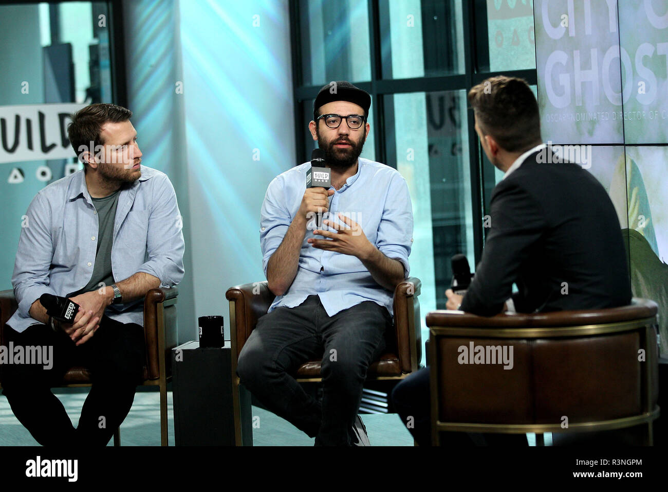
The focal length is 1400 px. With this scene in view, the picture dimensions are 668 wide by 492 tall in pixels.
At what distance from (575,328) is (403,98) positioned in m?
5.66

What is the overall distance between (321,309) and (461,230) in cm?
377

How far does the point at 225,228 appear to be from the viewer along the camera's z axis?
909 centimetres

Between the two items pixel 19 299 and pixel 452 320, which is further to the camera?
pixel 19 299

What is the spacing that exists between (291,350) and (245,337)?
0.33 meters

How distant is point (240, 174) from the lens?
30.0 feet

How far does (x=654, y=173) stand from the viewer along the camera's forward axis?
6.97 meters

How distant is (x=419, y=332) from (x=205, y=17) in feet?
13.7

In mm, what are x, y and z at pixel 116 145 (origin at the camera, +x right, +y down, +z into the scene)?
(-892, -413, 5746)

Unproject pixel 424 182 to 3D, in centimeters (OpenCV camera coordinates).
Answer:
(60, -42, 926)

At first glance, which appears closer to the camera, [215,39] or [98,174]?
[98,174]

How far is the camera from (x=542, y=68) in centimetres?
683

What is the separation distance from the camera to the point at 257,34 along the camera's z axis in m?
9.30

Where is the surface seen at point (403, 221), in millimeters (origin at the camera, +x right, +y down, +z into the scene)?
(282, -99, 5695)

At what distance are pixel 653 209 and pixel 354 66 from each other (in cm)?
301

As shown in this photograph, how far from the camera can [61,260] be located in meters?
5.76

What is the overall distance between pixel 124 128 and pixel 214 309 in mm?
3399

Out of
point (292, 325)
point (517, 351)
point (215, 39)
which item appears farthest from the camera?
point (215, 39)

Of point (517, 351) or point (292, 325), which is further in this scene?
point (292, 325)

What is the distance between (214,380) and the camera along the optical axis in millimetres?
5645

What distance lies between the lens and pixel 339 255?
566cm

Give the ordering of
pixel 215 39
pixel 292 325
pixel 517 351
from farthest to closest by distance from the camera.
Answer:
pixel 215 39
pixel 292 325
pixel 517 351

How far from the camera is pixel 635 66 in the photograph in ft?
22.5
